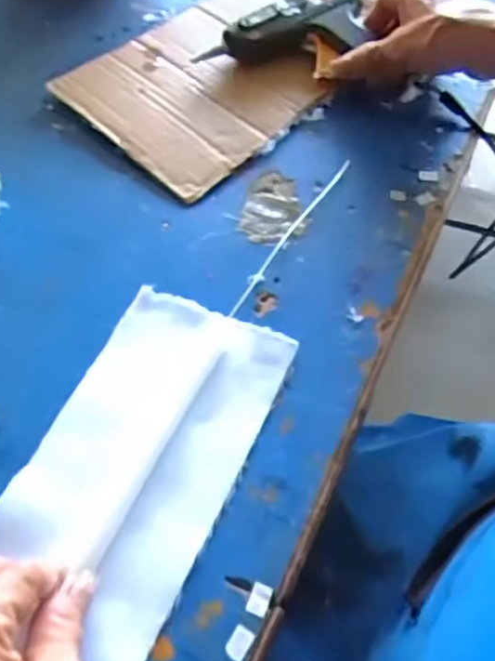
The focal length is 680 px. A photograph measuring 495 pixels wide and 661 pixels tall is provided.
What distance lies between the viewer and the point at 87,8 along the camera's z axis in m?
0.529

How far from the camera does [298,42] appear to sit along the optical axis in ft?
1.584

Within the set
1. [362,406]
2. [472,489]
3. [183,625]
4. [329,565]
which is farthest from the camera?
[329,565]

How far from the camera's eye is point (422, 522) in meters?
0.409

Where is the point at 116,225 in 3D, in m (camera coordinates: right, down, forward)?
(-0.080, -0.065, 0.416)

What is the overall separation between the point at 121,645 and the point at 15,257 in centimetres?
22.3

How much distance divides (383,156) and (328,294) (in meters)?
0.118

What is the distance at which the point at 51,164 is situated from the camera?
0.444 meters

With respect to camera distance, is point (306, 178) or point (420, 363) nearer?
point (306, 178)

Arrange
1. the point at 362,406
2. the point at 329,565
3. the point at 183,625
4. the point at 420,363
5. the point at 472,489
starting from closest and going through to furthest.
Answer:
the point at 183,625
the point at 362,406
the point at 472,489
the point at 329,565
the point at 420,363

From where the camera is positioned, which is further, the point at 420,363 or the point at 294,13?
the point at 420,363

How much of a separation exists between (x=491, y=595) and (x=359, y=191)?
25.3cm

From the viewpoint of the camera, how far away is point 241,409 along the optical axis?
0.346 m

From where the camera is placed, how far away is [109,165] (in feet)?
1.436

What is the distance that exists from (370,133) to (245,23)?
0.393 ft

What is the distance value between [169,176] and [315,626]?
11.34 inches

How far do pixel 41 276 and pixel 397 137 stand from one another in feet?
0.826

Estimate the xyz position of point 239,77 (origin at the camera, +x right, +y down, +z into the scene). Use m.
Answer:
(-0.006, -0.182, 0.480)

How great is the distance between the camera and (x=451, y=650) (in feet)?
0.854

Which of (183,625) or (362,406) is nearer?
(183,625)

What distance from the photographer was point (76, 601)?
11.16 inches

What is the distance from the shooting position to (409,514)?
422 millimetres

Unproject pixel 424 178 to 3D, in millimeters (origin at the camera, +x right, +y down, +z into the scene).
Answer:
(116, -99, 440)
